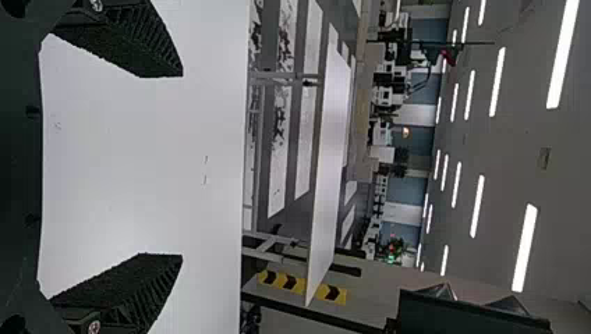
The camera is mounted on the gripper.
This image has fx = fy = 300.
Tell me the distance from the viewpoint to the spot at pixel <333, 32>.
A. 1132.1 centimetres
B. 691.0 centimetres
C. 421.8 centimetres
C
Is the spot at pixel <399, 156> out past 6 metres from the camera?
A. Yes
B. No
A
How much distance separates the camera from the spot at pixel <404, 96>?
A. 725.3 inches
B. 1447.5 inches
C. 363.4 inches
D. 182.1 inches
C
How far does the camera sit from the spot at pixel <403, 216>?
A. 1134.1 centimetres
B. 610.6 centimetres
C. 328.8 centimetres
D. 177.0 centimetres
A
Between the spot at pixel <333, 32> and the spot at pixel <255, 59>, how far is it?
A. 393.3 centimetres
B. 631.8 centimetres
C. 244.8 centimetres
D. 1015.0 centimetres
C
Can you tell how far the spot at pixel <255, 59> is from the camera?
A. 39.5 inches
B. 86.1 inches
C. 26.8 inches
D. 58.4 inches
B
